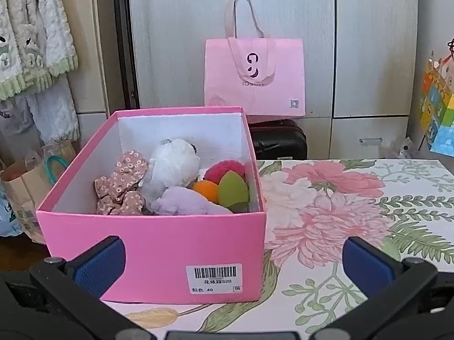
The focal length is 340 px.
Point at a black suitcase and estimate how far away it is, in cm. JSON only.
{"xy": [279, 139], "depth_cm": 103.7}
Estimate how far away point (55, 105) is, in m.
1.186
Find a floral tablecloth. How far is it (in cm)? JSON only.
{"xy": [341, 215], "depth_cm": 44.6}
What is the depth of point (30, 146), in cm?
134.6
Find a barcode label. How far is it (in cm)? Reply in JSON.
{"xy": [214, 279], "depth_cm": 29.9}
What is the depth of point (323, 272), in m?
0.348
